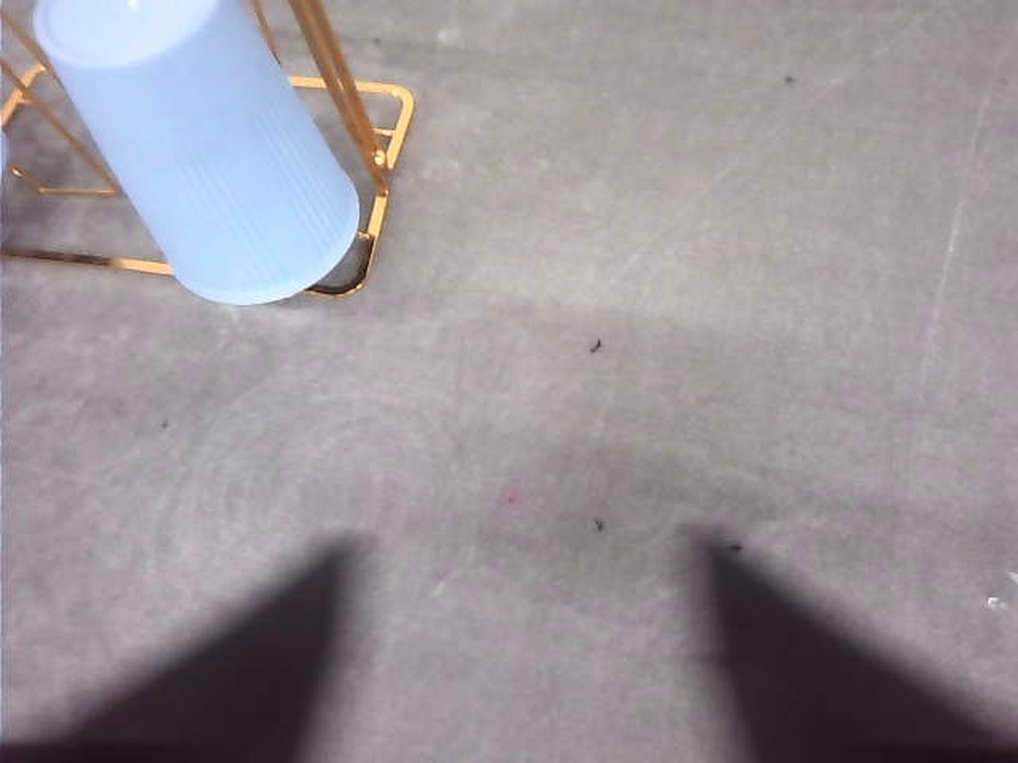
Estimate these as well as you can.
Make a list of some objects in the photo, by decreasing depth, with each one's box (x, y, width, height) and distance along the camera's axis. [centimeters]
1. gold wire rack: [0, 0, 415, 297]; 35.3 cm
2. light blue plastic cup: [33, 0, 326, 305]; 23.2 cm

